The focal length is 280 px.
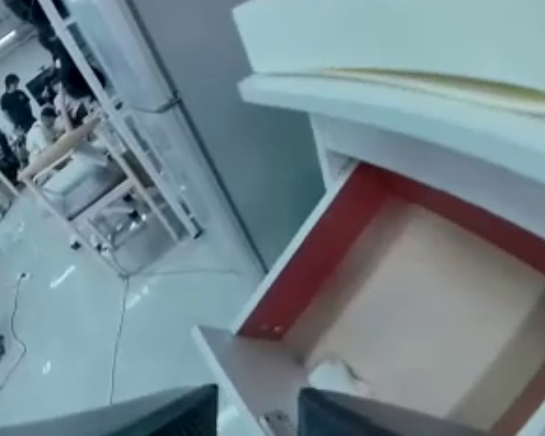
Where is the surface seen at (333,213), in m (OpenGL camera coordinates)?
(0.070, 0.006, -0.322)

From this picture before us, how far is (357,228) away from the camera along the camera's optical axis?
364mm

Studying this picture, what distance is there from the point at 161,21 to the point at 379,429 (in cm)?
65.7

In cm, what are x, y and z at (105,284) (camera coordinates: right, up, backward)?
(-86.3, -32.8, -128.5)

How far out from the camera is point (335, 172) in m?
0.314

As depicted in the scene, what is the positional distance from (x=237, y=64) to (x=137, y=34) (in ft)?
0.750

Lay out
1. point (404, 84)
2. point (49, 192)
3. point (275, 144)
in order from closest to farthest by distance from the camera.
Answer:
point (404, 84)
point (275, 144)
point (49, 192)

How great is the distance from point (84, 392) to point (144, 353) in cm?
32.1

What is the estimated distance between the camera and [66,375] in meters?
0.933

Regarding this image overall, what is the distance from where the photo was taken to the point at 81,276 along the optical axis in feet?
4.566

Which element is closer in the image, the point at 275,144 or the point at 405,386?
the point at 405,386

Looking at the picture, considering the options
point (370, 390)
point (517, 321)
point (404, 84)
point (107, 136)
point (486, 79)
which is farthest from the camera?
point (107, 136)

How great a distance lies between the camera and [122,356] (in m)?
0.950

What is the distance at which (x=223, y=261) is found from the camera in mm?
1184

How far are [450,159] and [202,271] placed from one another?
1122 mm

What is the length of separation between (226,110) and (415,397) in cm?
64.9

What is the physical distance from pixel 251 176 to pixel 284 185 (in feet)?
0.434

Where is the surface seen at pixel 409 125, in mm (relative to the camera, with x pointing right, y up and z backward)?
(66, 45, -127)

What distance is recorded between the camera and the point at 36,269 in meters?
1.613

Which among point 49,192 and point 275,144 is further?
point 49,192

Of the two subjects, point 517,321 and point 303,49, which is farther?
point 517,321

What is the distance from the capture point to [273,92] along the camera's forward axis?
7.99 inches

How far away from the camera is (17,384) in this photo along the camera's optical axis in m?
0.946
